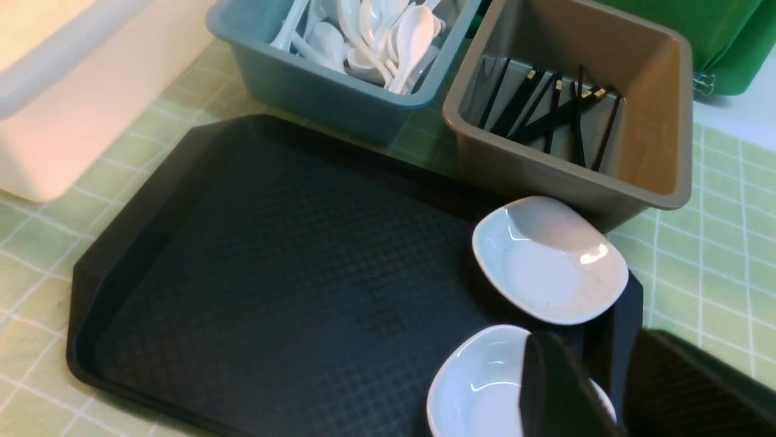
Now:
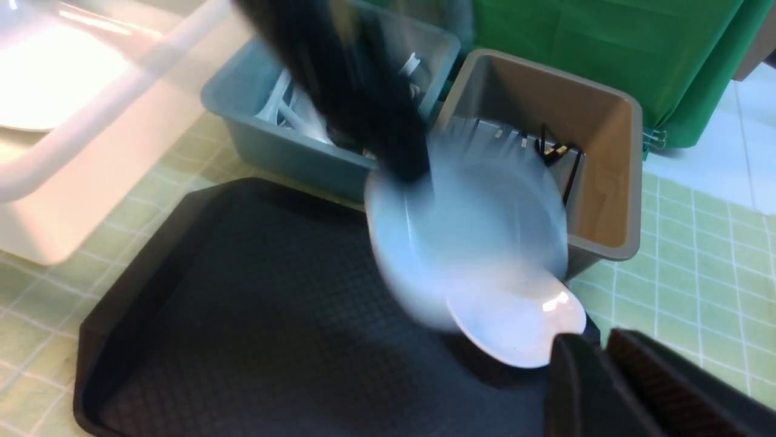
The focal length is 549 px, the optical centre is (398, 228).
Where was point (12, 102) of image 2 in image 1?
out of view
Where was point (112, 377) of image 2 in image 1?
[109, 324]
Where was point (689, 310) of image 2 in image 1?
[737, 268]
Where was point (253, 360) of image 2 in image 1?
[263, 310]
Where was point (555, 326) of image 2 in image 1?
[593, 280]
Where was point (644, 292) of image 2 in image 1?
[688, 248]
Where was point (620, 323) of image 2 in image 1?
[662, 280]
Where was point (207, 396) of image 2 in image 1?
[212, 346]
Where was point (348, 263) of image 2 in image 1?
[367, 208]
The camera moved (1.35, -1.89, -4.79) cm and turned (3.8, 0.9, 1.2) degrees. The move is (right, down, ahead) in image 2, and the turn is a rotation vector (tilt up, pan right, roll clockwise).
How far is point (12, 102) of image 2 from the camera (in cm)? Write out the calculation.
In image 1: out of view, so can't triangulate
Depth ≈ 69.3 cm
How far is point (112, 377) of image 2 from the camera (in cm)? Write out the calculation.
In image 1: (109, 324)
Lens distortion: small
Corrected for the turn = (109, 324) rotated by (-3.8, -0.9, -1.2) degrees = (96, 369)
Disparity in x = 96 − 112 = -16 px
Pixels from centre = 96 − 398 = -302 px
Depth = (focal length × move right − pixels from centre × move ahead) ÷ disparity = (549 × 1.35 − (-302) × (-4.79)) ÷ (-16) = (741.15 − 1446.58) ÷ (-16) = -705.43 ÷ (-16) = 44.1 cm
